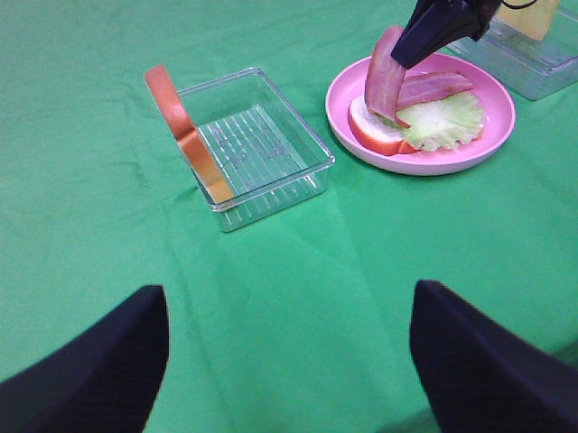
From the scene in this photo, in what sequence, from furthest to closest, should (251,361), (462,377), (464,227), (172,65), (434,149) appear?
(172,65) > (434,149) > (464,227) > (251,361) > (462,377)

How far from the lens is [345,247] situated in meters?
0.426

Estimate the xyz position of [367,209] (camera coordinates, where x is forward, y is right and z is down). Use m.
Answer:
(0.455, 0.082, 0.013)

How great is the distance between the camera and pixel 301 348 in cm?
36.4

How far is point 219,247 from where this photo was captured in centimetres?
43.3

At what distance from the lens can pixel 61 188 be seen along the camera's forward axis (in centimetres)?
49.8

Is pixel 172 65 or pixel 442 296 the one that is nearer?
pixel 442 296

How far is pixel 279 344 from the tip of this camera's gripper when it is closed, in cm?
26.2

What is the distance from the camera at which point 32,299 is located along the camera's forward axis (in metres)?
0.408

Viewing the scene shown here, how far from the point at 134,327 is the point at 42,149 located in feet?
1.729

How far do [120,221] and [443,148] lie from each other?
1.172 feet

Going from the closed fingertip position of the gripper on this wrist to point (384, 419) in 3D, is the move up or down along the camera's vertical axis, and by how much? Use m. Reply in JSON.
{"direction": "down", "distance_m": 0.130}

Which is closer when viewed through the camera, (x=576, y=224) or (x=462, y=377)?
(x=462, y=377)

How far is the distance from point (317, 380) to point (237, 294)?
0.101 meters

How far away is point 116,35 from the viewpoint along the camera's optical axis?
2.358 feet

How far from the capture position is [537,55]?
2.019 feet

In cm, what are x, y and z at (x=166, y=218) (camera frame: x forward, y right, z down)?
(46.1, -12.5, 2.3)

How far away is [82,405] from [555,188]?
0.498 meters

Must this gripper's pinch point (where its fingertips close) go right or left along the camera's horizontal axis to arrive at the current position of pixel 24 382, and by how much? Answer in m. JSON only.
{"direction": "left", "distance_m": 0.043}

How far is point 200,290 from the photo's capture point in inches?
15.90

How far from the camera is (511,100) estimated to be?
1.677 ft

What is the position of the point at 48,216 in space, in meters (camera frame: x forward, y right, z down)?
(0.472, -0.251, 0.021)

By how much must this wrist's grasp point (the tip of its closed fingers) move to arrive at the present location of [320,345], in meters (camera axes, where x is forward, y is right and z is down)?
(0.244, 0.027, 0.089)

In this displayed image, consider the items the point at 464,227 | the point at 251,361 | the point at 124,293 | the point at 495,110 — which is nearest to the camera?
the point at 251,361

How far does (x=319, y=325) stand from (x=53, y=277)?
0.252m

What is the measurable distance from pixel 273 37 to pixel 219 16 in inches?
4.55

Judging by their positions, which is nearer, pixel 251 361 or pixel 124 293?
pixel 251 361
